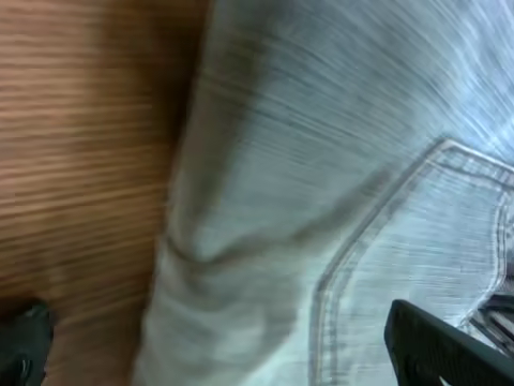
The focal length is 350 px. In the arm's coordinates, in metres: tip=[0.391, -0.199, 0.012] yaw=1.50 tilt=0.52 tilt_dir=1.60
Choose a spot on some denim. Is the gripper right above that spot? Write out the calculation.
Denim: pixel (366, 181)
Going straight down, the gripper lands at: (182, 271)
Gap right in the picture: about 0.085 m
Gap up in the picture: about 0.016 m
Picture right, in the arm's axes = (cos(yaw), sin(yaw)) = (cos(1.50), sin(1.50)) = (0.071, 0.997)
Picture up, in the arm's axes = (-sin(yaw), cos(yaw)) = (-0.997, 0.071)
Move = gap right * picture right + gap up * picture up = 0.085 * (0.071, 0.997) + 0.016 * (-0.997, 0.071) = (-0.010, 0.086) m
New position = tip + move = (0.391, -0.199) + (-0.010, 0.086) = (0.381, -0.113) m
Length of the move = sqrt((-0.010)^2 + 0.086^2) = 0.087 m
Lined up (within 0.02 m)? 0.087 >= 0.02, so no
